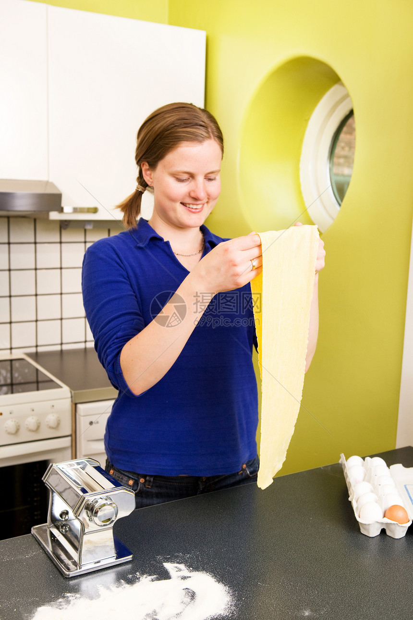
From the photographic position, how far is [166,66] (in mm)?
1971

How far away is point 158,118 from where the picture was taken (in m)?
1.01

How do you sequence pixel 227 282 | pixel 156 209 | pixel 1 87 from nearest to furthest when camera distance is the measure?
pixel 227 282 → pixel 156 209 → pixel 1 87

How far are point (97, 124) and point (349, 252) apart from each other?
3.36 ft

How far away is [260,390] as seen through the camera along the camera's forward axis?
1.83 m

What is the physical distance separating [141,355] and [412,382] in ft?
2.42

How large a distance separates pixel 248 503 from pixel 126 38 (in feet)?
5.41

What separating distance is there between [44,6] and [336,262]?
4.11ft

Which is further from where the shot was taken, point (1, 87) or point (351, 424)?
point (1, 87)

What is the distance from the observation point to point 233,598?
25.0 inches

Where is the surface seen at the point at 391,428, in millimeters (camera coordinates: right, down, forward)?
(453, 290, 1319)

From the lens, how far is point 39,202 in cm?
172

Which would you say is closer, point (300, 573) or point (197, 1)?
point (300, 573)

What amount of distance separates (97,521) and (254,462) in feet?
1.61

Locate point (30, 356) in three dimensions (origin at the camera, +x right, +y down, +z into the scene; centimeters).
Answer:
(-71, 19, 217)

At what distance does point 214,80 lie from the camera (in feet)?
6.72

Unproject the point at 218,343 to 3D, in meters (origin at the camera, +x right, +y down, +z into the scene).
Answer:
(0.02, 0.07, 1.04)

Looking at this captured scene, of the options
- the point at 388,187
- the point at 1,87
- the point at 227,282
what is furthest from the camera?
the point at 1,87

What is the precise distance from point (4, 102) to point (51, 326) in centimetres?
90

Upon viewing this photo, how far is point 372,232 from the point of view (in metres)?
1.33

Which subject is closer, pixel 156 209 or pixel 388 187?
pixel 156 209

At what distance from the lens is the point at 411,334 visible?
1250 mm

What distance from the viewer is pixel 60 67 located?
1.79 m
